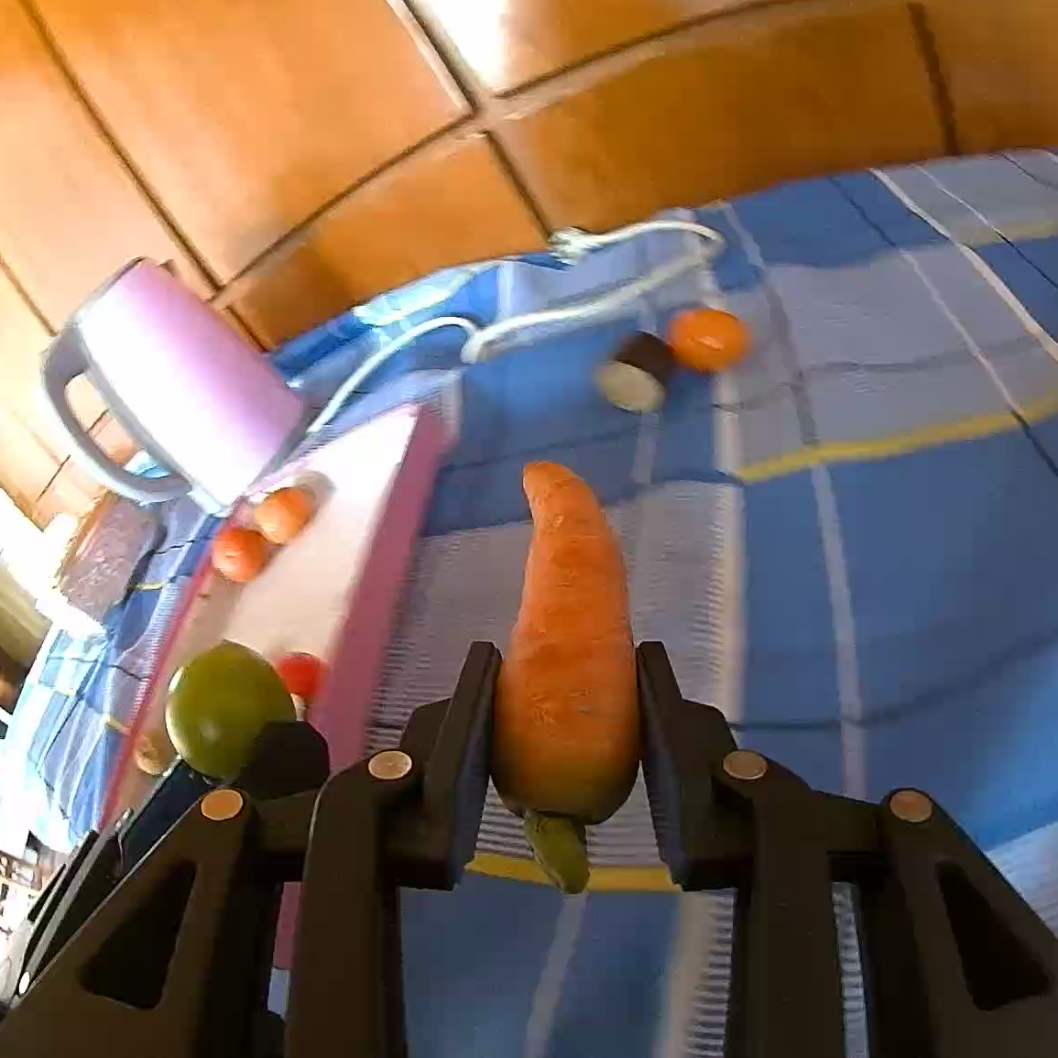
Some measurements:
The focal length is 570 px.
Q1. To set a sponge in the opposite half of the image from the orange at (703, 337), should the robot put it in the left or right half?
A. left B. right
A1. A. left

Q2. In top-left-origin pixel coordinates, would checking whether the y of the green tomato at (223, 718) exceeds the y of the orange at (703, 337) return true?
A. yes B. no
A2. A. yes

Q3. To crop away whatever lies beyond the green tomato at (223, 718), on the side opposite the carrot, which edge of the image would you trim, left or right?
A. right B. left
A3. B. left

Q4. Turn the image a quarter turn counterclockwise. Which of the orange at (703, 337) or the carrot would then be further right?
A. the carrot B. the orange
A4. A. the carrot

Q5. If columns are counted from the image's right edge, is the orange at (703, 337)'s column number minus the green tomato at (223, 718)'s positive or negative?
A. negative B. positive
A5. A. negative

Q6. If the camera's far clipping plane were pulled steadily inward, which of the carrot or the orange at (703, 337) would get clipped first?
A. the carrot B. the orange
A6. B. the orange

